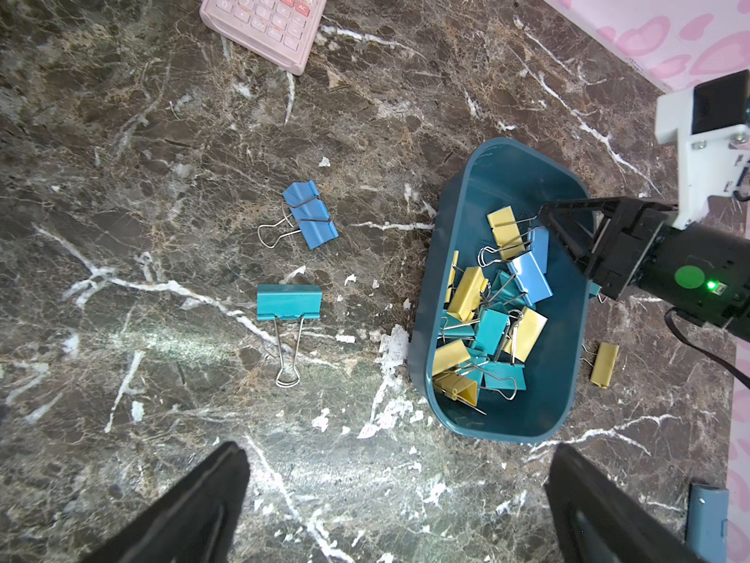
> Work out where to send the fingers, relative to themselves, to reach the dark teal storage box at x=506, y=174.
11.6 cm to the right, 3.3 cm up and 27.5 cm forward.
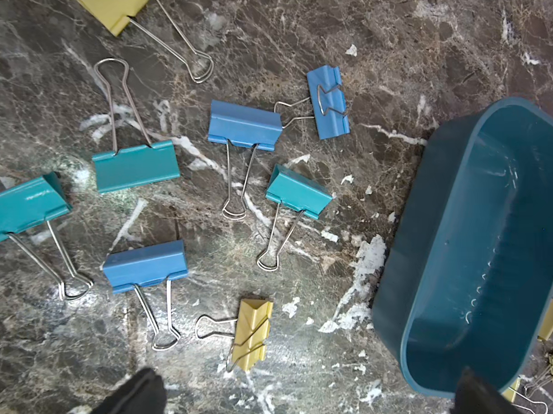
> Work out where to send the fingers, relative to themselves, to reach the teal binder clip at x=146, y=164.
10.7 cm to the left, 2.4 cm up and 13.4 cm forward.
